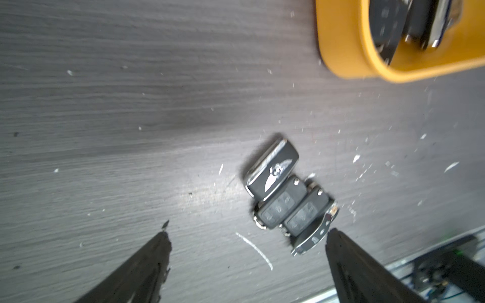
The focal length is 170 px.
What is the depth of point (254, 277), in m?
0.211
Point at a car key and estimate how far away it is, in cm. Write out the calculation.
Position in the image: (271, 211)
Endpoints: (256, 224), (304, 183)
Apparent span = √((304 − 256)² + (224 − 183)²) = 63 px
Real span ≈ 6.9 cm
Distance from the camera = focal length × real span ÷ apparent span = 170 × 6.9 ÷ 63 = 18.6 cm
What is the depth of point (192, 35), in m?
0.145
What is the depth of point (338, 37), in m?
0.149
